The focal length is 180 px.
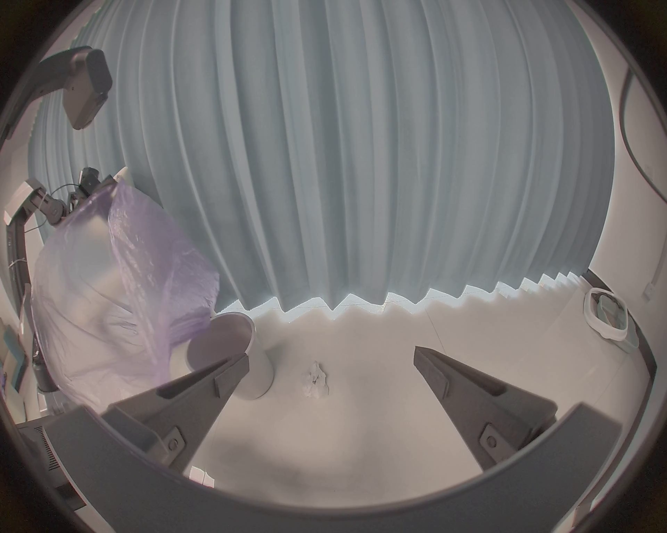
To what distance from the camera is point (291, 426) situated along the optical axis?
45.0cm

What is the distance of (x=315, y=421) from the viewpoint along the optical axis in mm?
466

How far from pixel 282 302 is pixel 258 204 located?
0.470 meters

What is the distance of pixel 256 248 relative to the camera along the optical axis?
801 millimetres

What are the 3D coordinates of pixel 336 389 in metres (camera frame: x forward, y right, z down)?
(0.561, 0.013, 0.433)

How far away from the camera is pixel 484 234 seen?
0.620 metres

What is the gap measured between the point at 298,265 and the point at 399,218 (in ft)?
1.554

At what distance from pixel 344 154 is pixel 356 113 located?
13.2 cm

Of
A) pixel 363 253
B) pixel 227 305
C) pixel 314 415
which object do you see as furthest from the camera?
pixel 227 305

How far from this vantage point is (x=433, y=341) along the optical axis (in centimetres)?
68.0

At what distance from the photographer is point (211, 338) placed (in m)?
0.538

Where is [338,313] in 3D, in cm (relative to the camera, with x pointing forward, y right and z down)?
(89.0, 3.0, 23.5)

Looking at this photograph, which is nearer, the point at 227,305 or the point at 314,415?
the point at 314,415

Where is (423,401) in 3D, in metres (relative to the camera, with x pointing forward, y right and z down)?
(0.478, 0.308, 0.453)

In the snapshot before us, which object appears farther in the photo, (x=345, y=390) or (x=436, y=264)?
(x=436, y=264)

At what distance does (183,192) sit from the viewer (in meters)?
0.590

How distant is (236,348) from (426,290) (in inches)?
35.13

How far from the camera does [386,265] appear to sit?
71.2cm

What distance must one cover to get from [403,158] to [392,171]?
5.3 cm

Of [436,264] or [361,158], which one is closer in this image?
[361,158]

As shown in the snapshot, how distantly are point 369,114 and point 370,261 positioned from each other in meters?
0.532

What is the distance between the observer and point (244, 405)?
505 mm

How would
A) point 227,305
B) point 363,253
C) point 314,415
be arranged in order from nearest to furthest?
point 314,415 < point 363,253 < point 227,305
